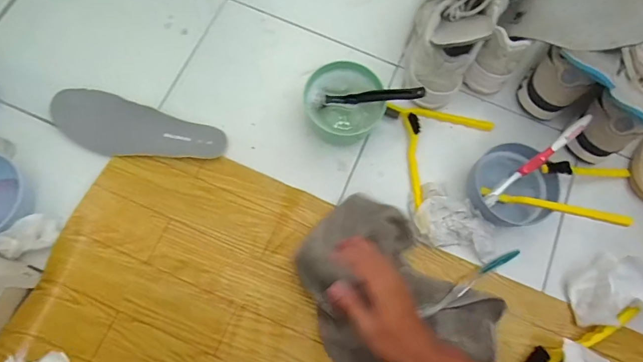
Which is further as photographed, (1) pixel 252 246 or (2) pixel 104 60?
(2) pixel 104 60

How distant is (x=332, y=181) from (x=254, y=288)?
180mm

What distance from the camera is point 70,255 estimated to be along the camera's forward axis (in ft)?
1.670

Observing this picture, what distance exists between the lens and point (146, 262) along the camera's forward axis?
52.2 centimetres

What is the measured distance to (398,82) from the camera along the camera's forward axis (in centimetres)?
60.0

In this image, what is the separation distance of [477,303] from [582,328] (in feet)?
0.472

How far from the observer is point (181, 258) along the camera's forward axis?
525mm

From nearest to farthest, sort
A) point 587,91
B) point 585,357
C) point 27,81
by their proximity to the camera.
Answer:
point 585,357 < point 587,91 < point 27,81

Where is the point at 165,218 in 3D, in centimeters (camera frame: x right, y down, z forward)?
(-21.1, 5.0, 53.8)

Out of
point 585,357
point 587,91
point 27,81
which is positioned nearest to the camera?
point 585,357

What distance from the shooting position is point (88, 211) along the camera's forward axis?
52.9 centimetres

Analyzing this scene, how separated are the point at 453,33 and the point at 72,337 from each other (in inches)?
24.64

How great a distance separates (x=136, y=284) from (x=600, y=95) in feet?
2.168

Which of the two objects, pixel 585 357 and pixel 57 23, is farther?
pixel 57 23

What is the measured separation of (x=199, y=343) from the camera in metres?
0.499

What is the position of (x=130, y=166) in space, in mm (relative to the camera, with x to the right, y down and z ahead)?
(-266, -21, 553)

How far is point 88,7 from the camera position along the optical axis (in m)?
0.622

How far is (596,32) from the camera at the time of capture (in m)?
0.468

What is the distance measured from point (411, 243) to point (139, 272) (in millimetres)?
356

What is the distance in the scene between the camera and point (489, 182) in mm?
529

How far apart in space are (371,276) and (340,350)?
112mm

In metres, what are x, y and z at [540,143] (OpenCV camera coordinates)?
(0.326, -0.056, 0.582)
